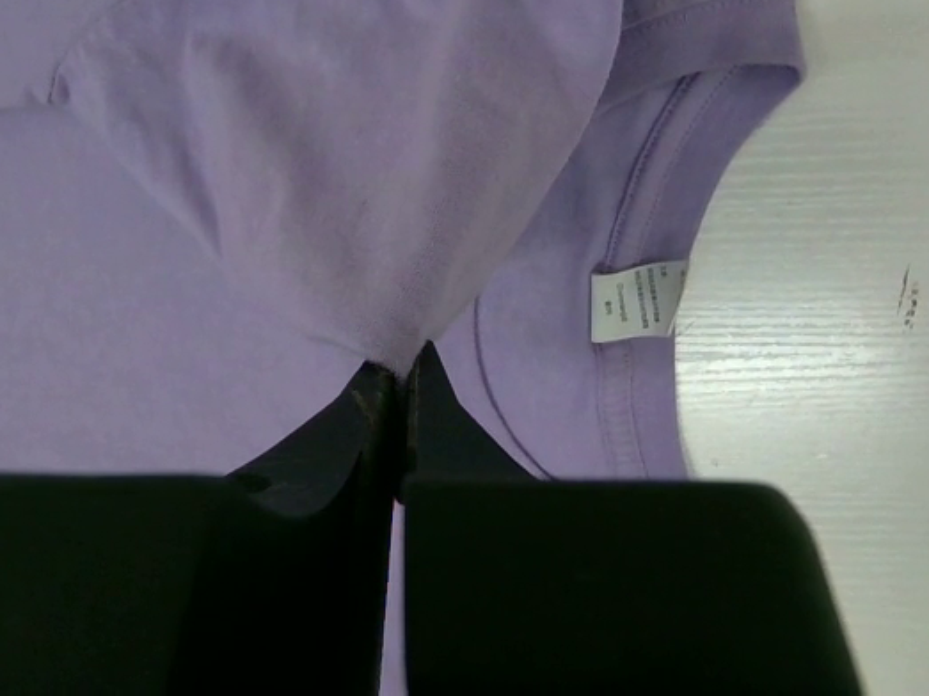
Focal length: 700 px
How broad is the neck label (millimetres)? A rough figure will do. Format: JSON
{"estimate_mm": 30}

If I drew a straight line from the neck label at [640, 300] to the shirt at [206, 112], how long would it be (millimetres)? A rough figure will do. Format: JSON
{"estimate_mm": 159}

